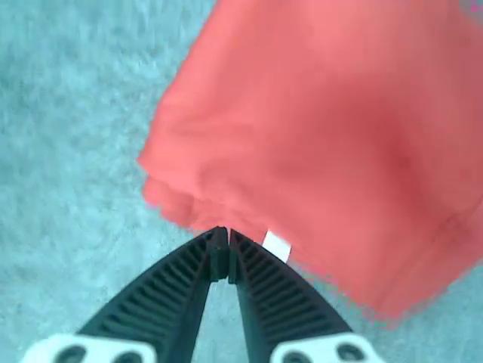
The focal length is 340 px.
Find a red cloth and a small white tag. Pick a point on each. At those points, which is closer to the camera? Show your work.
Red cloth: at (319, 122), depth ≈ 17.6 cm
Small white tag: at (279, 247), depth ≈ 19.8 cm
Compare the depths: 17.6 < 19.8
Answer: red cloth
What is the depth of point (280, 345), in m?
0.08
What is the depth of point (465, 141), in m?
0.18
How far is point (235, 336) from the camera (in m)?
0.22
